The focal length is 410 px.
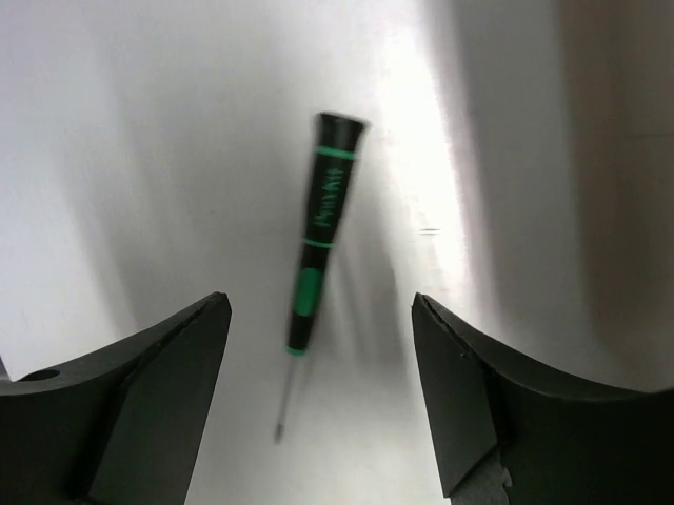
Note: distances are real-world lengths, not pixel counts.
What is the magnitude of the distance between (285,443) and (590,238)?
161 millimetres

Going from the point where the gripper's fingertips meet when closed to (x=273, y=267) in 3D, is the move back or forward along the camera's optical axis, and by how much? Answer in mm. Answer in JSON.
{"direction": "forward", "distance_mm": 25}

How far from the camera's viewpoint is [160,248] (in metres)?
0.17

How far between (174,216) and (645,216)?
0.19 m

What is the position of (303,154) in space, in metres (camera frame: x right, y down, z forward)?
(-0.013, -0.042, 0.165)

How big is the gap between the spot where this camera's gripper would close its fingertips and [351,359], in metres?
0.04

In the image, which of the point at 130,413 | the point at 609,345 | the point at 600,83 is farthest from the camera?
the point at 609,345

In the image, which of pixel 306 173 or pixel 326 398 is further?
pixel 326 398

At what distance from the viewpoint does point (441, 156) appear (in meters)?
0.16

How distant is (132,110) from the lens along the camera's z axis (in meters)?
0.16

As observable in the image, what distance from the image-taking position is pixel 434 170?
16.4 centimetres

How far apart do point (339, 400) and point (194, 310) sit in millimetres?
90

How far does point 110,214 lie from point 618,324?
0.724ft

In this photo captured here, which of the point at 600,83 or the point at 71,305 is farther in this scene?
the point at 71,305

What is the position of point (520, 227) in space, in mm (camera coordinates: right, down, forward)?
(75, -13, 167)

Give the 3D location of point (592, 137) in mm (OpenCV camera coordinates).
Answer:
(99, -47, 158)

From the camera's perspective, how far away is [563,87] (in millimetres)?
155

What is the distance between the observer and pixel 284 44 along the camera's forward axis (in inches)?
6.15

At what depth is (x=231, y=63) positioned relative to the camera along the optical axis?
0.16 metres

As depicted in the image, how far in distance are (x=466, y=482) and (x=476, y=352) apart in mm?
29

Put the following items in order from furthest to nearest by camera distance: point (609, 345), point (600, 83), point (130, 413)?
point (609, 345) → point (600, 83) → point (130, 413)

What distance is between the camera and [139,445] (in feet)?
0.28

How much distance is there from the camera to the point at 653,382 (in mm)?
178

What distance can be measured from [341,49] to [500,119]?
0.07 m

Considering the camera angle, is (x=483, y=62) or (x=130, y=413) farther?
(x=483, y=62)

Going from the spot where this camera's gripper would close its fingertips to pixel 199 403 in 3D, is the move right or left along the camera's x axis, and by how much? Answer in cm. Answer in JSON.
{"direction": "left", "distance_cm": 3.4}

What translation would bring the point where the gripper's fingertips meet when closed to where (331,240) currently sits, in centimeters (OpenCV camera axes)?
(0.4, -2.4, 1.1)
